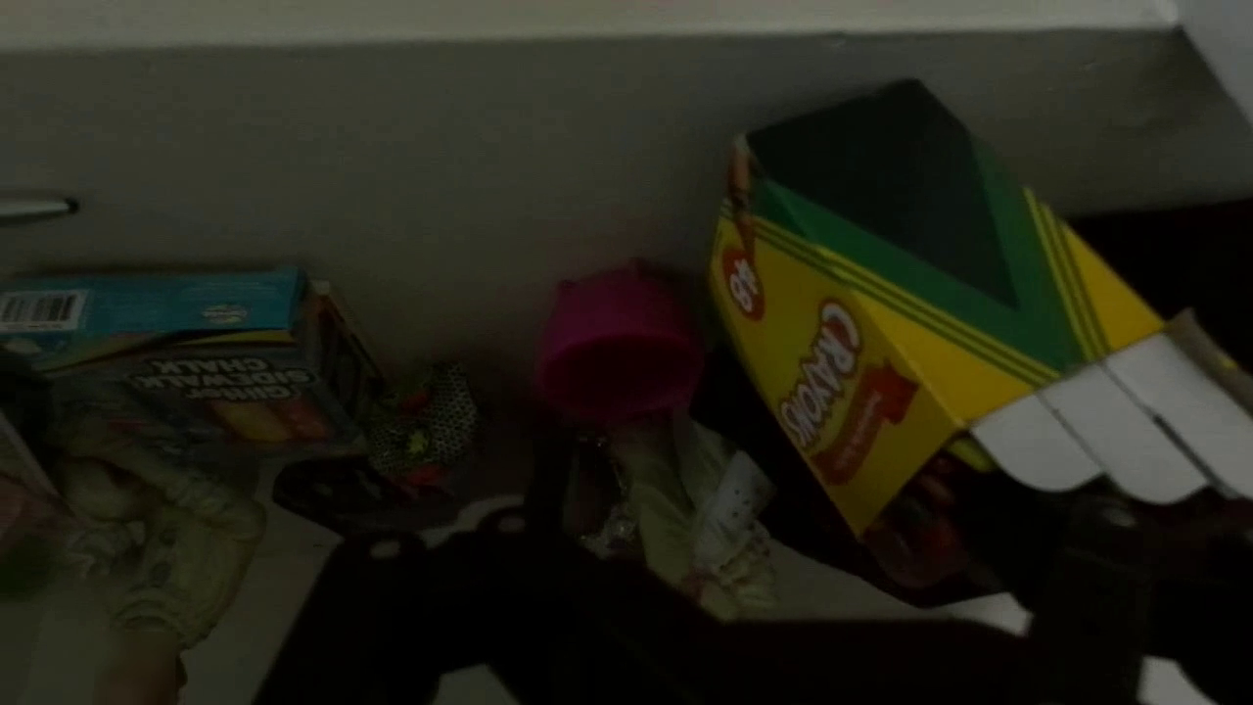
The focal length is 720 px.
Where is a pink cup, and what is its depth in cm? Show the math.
Position in the image: (622, 343)
Edges: (537, 366), (699, 324)
Size in pixels = √((699 - 537)² + (366 - 324)²) = 167 px
Actual size ≈ 5.5 cm
Depth = focal length · actual size / size in pixels = 720 · 5.5 / 167 = 23.7 cm
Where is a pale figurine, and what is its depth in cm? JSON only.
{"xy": [676, 499], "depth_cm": 29.5}
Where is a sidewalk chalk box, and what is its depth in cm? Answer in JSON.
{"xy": [197, 361], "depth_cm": 21.8}
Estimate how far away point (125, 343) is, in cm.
20.9
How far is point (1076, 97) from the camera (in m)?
0.192
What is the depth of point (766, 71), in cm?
17.8
